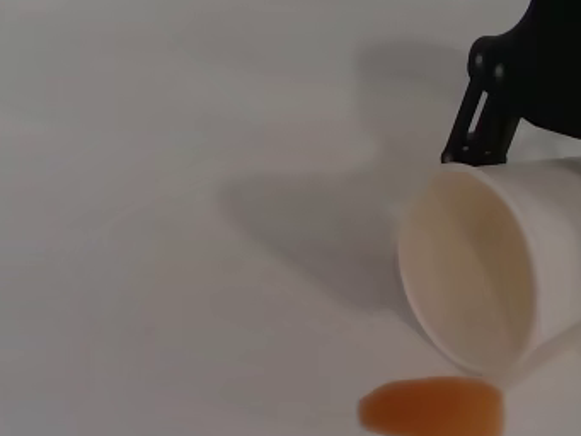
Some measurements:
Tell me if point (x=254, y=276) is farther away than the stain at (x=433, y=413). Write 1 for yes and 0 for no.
1
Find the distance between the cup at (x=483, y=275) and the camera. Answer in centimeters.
About 35.5 cm from the camera.
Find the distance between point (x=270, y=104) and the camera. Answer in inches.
20.2 in or so.
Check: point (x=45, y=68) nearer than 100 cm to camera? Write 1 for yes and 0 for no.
1
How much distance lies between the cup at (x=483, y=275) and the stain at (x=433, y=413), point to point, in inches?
My estimate is 2.0 in.
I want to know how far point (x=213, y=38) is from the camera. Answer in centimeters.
Maybe 57.1 cm.
